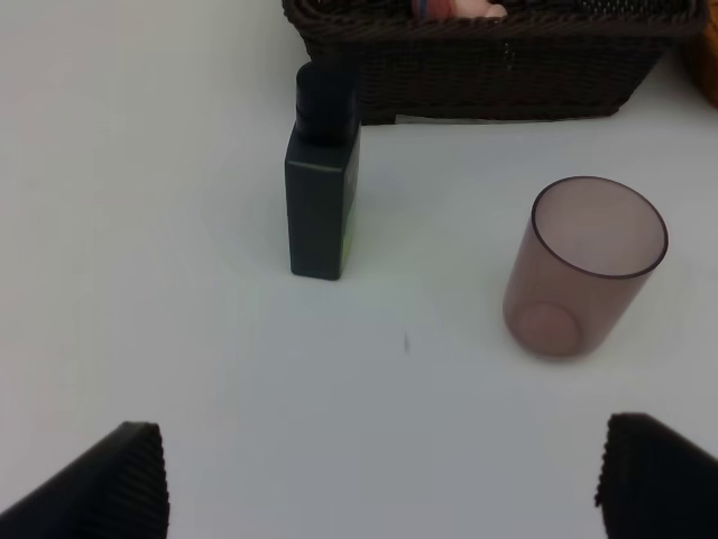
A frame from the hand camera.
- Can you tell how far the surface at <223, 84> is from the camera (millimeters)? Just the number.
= 576
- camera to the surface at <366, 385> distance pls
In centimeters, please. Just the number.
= 40.1
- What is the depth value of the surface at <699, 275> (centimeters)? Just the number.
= 46.1
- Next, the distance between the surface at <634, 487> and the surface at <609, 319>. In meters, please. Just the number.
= 0.289
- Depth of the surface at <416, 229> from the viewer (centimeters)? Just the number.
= 48.0
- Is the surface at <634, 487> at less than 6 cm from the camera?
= no
